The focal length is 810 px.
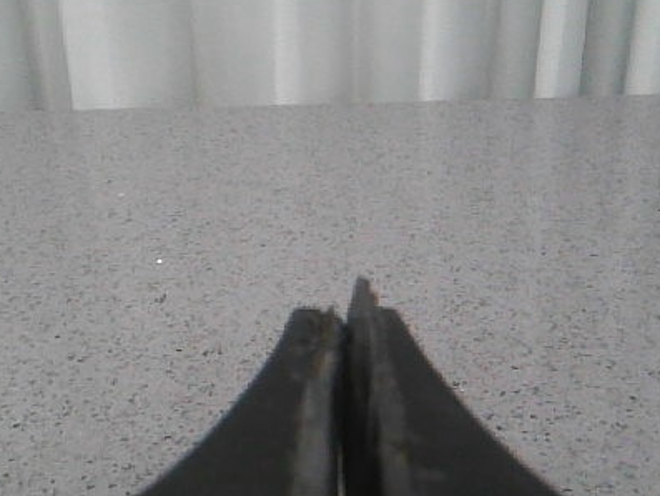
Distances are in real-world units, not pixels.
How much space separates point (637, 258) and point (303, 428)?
0.43 meters

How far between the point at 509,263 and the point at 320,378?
1.284 ft

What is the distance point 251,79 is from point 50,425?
17.13 inches

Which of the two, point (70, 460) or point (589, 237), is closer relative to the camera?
point (70, 460)

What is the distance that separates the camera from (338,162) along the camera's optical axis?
61.4 cm

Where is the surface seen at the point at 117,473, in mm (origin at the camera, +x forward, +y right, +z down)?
(338, -85, 89)

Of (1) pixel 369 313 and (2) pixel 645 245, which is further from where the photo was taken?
(2) pixel 645 245

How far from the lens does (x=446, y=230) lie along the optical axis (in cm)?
51.1

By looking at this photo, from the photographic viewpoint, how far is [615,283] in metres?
0.45

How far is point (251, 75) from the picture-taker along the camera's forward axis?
28.72 inches

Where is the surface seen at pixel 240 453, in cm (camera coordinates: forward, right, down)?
(8.0, -0.9, 1.9)

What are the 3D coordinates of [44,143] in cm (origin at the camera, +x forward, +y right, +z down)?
(65.4, -22.8, -8.3)

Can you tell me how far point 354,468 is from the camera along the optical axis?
0.10 metres

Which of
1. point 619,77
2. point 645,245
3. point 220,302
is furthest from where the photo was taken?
point 619,77

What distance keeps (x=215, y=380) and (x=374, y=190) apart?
22.4cm

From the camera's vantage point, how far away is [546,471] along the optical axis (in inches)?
13.04

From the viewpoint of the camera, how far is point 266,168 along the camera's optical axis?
603 mm

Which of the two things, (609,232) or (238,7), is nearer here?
(609,232)

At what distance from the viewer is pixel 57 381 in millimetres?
390

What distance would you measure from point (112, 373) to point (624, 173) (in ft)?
1.26

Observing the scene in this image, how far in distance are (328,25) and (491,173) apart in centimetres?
22.1

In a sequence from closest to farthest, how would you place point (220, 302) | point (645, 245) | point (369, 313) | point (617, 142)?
point (369, 313)
point (220, 302)
point (645, 245)
point (617, 142)

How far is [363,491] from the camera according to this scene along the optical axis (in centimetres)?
9.4
